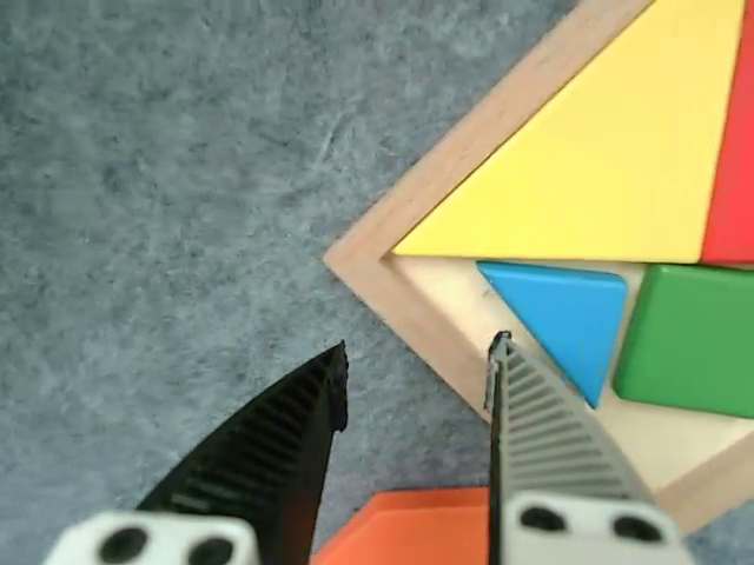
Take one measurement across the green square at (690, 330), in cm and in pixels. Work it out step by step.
Real span ~ 3.5 cm
Endpoints: (682, 407), (698, 266)
Span in the image = sqrt((698 - 682)**2 + (407 - 266)**2) = 142 px
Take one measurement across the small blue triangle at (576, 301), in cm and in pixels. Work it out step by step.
Real span ~ 2.3 cm
Endpoints: (535, 336), (611, 273)
Span in the image = sqrt((611 - 535)**2 + (336 - 273)**2) = 99 px
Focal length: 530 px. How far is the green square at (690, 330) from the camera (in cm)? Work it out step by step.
Depth = focal length * real span / span in the image = 530 * 3.5 / 142 = 13.1 cm
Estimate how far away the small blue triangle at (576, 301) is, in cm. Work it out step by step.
Depth = focal length * real span / span in the image = 530 * 2.3 / 99 = 12.3 cm
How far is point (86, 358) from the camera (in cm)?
15.3
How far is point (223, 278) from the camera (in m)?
0.14
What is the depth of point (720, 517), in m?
0.15
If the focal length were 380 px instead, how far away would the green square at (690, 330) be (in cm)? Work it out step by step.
Depth = focal length * real span / span in the image = 380 * 3.5 / 142 = 9.4 cm
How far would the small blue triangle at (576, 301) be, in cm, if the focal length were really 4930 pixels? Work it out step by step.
Depth = focal length * real span / span in the image = 4930 * 2.3 / 99 = 114.5 cm
